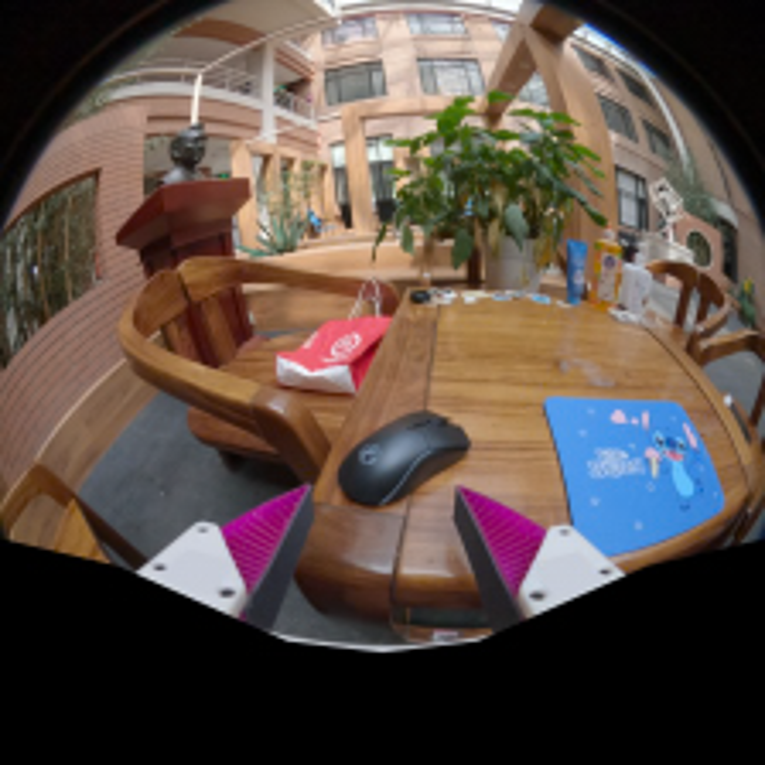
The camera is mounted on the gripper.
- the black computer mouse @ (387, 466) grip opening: 5.4 centimeters
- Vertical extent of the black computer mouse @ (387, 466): 3.4 centimeters
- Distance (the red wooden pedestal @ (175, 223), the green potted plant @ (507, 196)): 135.3 centimeters
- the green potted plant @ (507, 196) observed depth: 85.0 centimeters
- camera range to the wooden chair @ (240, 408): 38.9 centimeters
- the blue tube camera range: 54.1 centimeters
